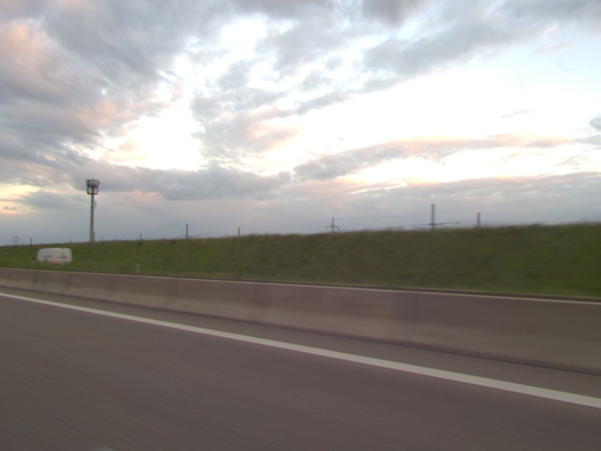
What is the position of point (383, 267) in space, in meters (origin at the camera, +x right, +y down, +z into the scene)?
(6.19, 3.00, 34.86)

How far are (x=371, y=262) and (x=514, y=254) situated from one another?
10.6 m

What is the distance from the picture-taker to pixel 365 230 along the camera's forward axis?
41.9 meters

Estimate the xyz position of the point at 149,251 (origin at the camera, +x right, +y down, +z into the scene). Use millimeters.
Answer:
(-19866, 3424, 64946)

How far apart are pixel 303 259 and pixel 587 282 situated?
2305 centimetres

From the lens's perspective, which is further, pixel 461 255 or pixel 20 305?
pixel 461 255

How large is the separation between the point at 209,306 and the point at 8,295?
477 inches

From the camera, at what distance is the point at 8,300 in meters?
16.8

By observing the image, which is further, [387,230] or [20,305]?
[387,230]

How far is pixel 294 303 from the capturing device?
30.2 feet

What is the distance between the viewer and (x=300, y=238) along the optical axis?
4657 cm

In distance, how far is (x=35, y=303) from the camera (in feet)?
49.7

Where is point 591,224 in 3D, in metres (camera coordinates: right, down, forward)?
(18.16, -0.08, 28.69)

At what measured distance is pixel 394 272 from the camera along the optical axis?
3349cm

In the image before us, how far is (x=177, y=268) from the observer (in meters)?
53.3

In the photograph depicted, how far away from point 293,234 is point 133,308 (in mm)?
36067

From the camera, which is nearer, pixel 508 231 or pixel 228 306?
pixel 228 306

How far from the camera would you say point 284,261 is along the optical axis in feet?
142

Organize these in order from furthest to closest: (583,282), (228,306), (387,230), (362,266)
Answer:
(387,230), (362,266), (583,282), (228,306)

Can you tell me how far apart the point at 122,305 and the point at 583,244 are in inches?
998

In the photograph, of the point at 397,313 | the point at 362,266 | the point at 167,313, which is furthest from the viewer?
the point at 362,266

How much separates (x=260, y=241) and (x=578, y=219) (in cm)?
3039

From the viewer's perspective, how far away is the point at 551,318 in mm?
5895
